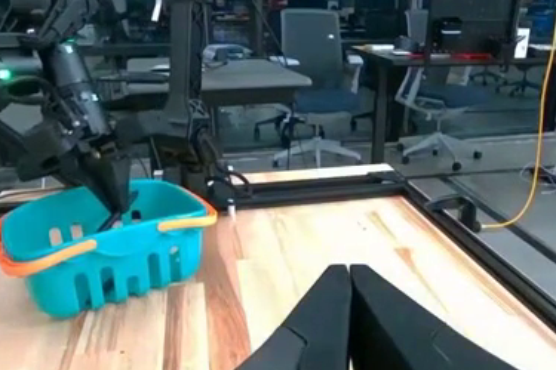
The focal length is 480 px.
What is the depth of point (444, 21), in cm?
232.0
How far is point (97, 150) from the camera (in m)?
0.546
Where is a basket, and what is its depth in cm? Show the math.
Position in the image: (82, 268)
Opposite edges: (5, 272), (214, 210)
Span in the image = sqrt((214 - 5)**2 + (272 - 210)**2) = 218 px
Real span ~ 22.2 cm
Depth = focal length * real span / span in the image = 480 * 22.2 / 218 = 48.9 cm
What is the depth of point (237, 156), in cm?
356.0
